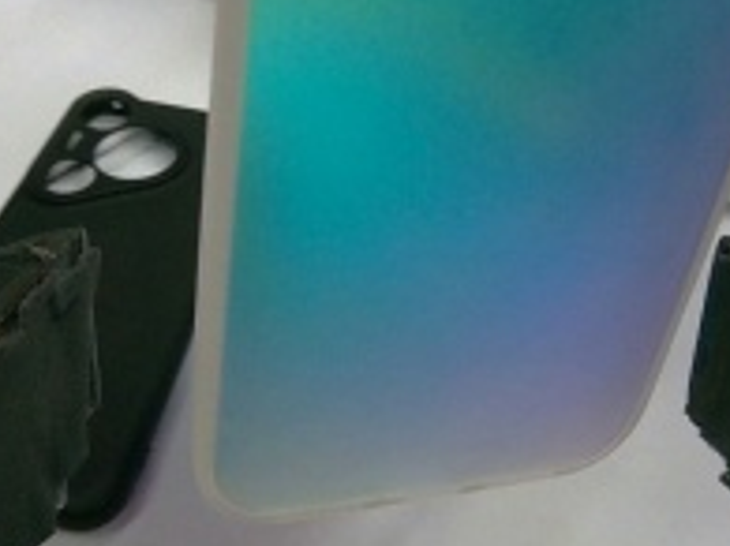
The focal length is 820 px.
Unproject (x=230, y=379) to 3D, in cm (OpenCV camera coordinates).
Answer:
(-1.7, 1.4, 10.4)

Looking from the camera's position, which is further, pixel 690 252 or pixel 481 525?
pixel 481 525

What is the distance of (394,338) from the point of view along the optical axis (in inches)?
4.30

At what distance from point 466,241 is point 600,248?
2.1cm

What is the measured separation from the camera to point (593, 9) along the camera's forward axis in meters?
0.092

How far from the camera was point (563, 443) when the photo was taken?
0.438 ft

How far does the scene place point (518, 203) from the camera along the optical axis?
0.104 meters

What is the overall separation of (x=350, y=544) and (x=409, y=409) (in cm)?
10.8

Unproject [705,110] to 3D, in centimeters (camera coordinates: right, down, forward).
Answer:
(4.4, -2.1, 10.6)

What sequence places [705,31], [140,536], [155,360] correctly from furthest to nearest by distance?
[155,360] → [140,536] → [705,31]

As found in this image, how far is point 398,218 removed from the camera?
0.325ft

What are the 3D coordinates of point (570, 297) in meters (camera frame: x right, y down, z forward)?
(0.029, 0.003, 0.116)

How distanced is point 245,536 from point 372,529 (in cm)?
3.3

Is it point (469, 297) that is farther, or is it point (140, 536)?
point (140, 536)

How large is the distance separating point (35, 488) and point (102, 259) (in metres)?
0.182

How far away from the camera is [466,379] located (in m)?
0.118

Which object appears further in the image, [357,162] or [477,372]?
[477,372]

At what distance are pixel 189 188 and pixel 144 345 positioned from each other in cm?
6.6

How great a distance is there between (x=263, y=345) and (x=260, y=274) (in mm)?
11

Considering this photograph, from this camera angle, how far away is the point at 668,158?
108mm

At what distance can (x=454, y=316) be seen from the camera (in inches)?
4.36

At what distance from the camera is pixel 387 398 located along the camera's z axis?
0.115m

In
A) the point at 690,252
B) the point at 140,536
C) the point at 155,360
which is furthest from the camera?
the point at 155,360
